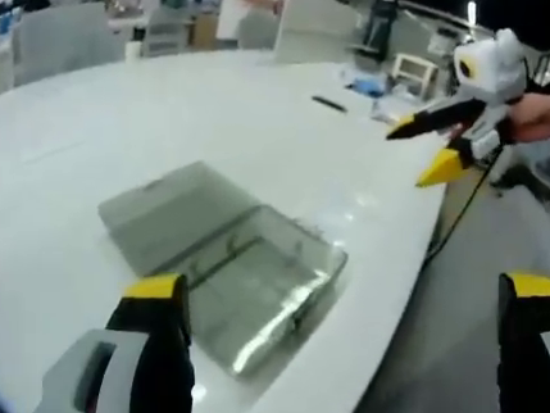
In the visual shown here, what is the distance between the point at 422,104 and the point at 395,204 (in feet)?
2.852

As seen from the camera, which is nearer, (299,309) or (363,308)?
(299,309)

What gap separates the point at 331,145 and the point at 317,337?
41.4cm

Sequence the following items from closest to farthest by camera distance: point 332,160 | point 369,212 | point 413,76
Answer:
point 369,212 → point 332,160 → point 413,76

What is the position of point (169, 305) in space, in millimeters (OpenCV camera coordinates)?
(-39, 36, 89)

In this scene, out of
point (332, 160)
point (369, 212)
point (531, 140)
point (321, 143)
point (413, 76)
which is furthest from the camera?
point (413, 76)

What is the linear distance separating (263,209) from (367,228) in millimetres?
157

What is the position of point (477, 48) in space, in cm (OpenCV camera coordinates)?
(20.8, -16.4, 19.1)

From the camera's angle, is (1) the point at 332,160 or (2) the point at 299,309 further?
(1) the point at 332,160

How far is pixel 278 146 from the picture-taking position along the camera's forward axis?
51.7cm

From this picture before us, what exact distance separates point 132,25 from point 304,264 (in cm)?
305.5

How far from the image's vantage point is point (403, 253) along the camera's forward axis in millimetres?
336

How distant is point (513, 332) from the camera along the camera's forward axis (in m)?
0.055

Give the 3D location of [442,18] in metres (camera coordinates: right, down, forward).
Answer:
(3.188, -3.707, 3.674)

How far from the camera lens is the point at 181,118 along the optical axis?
55.0 centimetres

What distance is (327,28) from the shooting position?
1.243 m

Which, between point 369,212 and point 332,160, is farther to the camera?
point 332,160

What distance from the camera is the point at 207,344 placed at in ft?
0.729

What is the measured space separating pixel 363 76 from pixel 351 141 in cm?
74.1

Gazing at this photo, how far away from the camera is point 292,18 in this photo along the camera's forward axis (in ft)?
3.300

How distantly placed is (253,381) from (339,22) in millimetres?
1666

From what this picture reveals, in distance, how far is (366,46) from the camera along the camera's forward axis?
169.1 cm

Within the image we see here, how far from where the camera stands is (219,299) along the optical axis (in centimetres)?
26.2
